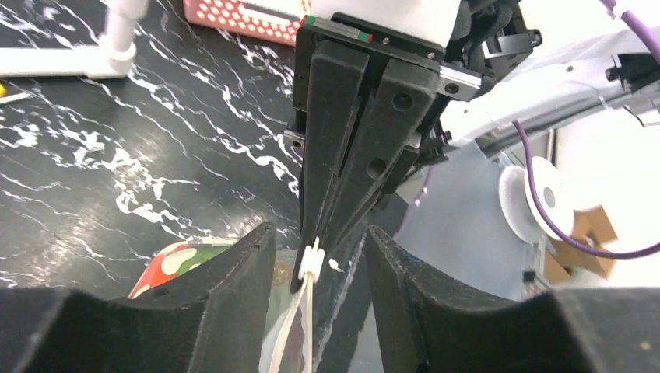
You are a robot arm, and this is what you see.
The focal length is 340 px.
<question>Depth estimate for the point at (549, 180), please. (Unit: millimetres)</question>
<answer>roughly 817 millimetres</answer>
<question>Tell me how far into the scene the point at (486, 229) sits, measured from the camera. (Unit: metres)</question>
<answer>roughly 0.739 metres</answer>
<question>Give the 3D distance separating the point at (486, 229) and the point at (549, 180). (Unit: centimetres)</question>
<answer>roughly 23.8 centimetres</answer>
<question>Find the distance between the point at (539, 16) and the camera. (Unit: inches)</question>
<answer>roughly 9.7 inches</answer>
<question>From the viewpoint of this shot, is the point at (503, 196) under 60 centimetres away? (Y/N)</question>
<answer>N</answer>
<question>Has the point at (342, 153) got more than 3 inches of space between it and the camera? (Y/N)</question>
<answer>Y</answer>
